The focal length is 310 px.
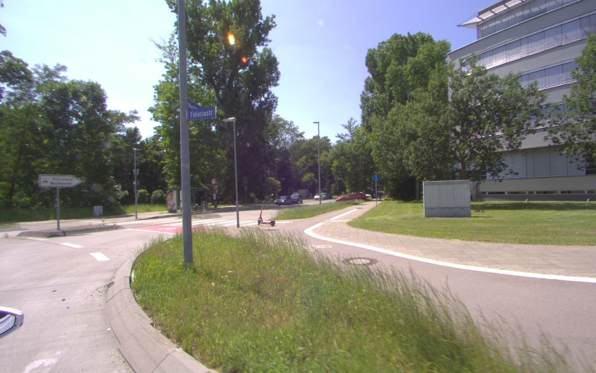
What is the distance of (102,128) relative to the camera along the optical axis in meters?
30.2

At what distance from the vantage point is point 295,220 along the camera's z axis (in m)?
18.5

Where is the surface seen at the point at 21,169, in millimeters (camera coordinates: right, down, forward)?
(-26800, -1571, 30606)

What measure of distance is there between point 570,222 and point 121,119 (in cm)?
5164

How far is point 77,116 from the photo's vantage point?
28616 millimetres

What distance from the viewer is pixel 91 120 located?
28.8 m

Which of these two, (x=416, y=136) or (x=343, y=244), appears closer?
(x=343, y=244)

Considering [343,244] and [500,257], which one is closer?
[500,257]

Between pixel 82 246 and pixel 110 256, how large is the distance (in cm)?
240

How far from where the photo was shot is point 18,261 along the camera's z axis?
7.57m

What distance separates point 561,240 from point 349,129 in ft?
169

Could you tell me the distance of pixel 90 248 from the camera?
31.2ft

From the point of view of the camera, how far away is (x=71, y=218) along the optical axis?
2404cm

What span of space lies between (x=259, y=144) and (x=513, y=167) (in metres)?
38.2

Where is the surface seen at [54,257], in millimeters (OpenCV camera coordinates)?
(-6257, 1753, 8076)

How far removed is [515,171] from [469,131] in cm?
1158

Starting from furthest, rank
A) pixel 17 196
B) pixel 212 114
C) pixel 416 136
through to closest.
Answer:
pixel 17 196, pixel 416 136, pixel 212 114

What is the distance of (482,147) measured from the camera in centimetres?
2496

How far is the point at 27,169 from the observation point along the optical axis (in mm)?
26535

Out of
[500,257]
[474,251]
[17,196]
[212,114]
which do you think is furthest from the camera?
[17,196]

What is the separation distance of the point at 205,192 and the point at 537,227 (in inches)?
2039

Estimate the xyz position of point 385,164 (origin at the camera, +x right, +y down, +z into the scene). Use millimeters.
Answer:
(10991, -2652, 39365)

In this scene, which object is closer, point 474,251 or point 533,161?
point 474,251
